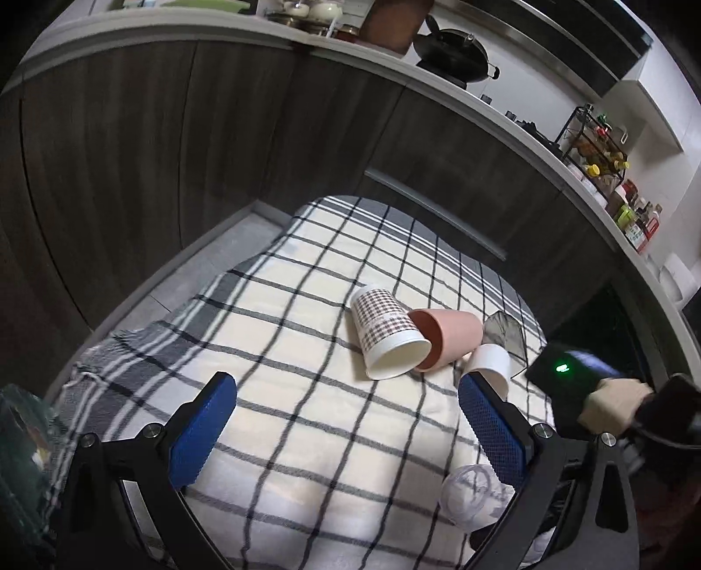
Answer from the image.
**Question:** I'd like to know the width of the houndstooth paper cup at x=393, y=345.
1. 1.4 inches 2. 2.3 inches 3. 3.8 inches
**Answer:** 2

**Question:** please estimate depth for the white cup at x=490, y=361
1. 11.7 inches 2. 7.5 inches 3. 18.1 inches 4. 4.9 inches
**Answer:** 1

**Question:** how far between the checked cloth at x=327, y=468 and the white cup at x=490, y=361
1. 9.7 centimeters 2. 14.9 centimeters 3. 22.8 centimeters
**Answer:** 3

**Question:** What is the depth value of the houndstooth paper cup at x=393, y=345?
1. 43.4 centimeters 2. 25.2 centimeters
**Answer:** 2

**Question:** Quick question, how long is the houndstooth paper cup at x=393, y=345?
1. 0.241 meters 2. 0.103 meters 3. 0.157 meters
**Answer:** 2

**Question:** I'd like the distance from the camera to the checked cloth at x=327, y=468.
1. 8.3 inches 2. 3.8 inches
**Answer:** 1

